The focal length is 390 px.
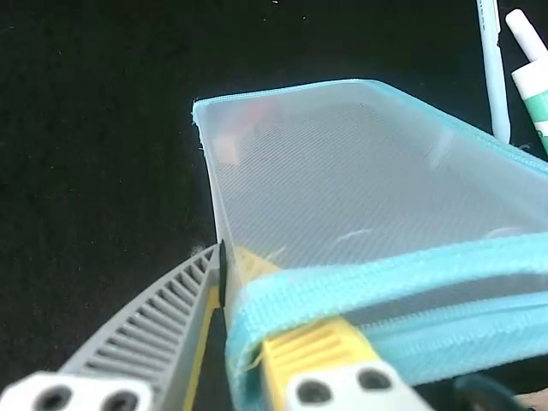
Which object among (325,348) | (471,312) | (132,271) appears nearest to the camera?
(325,348)

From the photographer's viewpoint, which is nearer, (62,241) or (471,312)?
(471,312)

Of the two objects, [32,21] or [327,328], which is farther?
[32,21]

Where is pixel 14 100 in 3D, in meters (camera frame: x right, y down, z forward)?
(-0.175, -0.070, 0.273)

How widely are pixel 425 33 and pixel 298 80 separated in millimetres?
98

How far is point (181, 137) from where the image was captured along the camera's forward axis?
271mm

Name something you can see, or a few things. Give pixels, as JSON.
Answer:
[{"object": "pouch", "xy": [342, 171]}]

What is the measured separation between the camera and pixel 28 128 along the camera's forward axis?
0.27 meters

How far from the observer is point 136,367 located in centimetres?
8.2

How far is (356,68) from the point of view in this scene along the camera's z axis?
280mm

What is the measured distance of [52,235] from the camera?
267mm

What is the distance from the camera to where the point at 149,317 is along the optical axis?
9.9 centimetres

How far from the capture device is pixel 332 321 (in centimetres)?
9.3

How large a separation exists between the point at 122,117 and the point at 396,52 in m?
0.20

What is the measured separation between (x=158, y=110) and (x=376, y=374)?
240 millimetres

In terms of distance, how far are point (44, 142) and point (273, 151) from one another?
0.16 m

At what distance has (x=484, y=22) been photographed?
0.931 feet

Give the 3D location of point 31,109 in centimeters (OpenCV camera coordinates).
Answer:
(-16.2, -6.3, 27.3)
